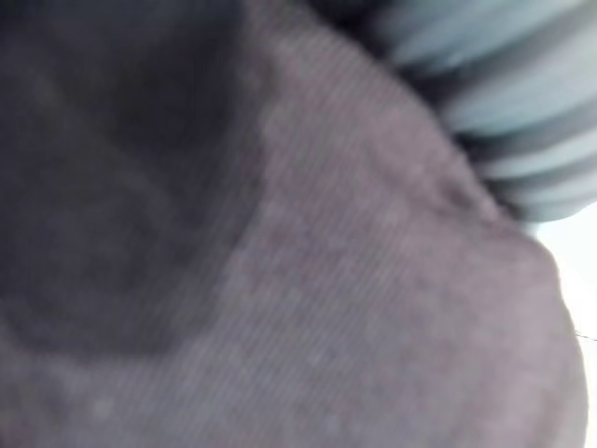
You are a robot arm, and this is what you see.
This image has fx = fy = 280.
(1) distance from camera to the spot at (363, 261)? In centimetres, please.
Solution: About 6.5 centimetres.
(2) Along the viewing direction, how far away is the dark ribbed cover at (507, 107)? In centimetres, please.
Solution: About 7.4 centimetres.
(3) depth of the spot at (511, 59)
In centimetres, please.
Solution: About 6.4 centimetres.
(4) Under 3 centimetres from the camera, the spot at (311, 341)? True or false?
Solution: False.
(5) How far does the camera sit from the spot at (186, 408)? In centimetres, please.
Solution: About 6.1 centimetres.
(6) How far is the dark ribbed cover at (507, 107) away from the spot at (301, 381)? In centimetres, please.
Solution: About 8.6 centimetres.
